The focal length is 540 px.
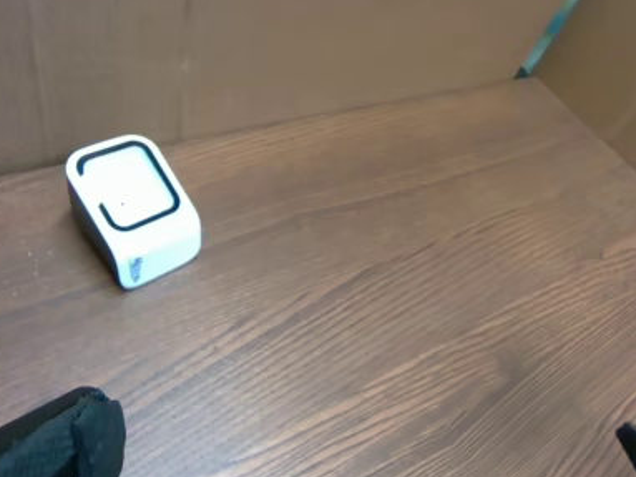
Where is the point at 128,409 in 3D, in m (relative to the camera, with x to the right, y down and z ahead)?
(-0.160, 0.146, 0.484)

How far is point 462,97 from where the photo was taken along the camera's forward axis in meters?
0.931

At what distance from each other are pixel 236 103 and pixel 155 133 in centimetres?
10.5

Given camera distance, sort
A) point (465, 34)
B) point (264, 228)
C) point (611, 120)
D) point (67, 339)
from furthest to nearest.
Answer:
point (611, 120) → point (465, 34) → point (264, 228) → point (67, 339)

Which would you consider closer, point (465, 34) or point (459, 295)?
point (459, 295)

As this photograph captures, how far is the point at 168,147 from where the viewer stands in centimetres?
68.3

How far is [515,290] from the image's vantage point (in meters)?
0.677

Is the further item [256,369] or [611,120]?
[611,120]

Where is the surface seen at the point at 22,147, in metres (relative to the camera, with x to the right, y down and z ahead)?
(-0.305, -0.096, 0.592)

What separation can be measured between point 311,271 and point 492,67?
565 millimetres

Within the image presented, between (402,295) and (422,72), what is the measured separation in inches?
15.65

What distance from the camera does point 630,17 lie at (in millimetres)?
868

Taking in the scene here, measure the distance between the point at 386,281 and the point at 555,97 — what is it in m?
0.640

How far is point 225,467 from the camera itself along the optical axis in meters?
0.472

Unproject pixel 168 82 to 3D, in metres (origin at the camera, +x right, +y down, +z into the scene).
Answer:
(-0.164, -0.175, 0.619)

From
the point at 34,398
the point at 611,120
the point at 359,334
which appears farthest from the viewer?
the point at 611,120

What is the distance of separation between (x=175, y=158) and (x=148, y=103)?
0.243 feet

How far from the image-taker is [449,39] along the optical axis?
0.811 meters

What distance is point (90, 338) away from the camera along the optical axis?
515mm

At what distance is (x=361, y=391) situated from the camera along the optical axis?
54.2cm

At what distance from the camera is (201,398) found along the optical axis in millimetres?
504

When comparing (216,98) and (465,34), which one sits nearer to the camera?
(216,98)

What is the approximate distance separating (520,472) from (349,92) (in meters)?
0.543
